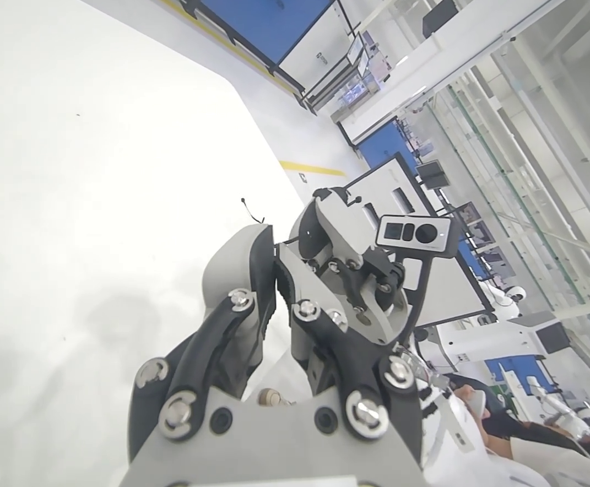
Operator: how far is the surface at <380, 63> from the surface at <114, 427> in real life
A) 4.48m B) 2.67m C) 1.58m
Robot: A
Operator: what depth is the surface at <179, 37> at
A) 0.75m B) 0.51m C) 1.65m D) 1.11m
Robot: C
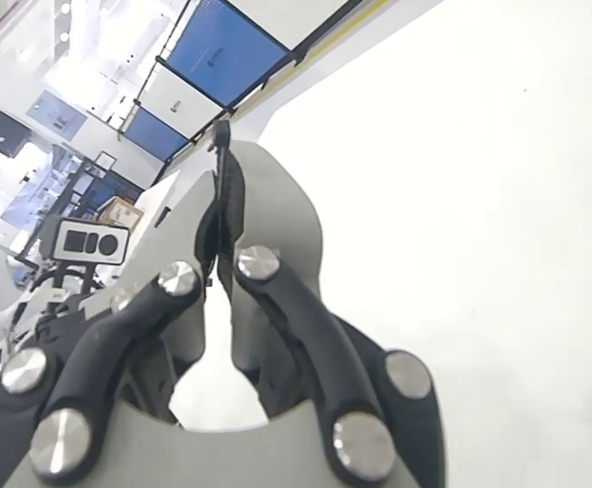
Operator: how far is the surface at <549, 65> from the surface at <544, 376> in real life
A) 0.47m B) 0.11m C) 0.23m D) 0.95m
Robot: C
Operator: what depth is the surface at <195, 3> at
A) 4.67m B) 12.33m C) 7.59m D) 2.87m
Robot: D
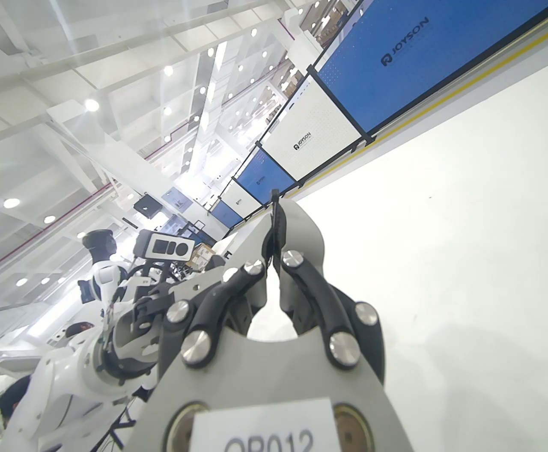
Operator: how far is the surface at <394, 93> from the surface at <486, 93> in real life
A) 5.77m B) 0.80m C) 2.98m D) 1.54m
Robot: B
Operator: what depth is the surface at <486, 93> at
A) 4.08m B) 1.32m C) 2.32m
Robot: B
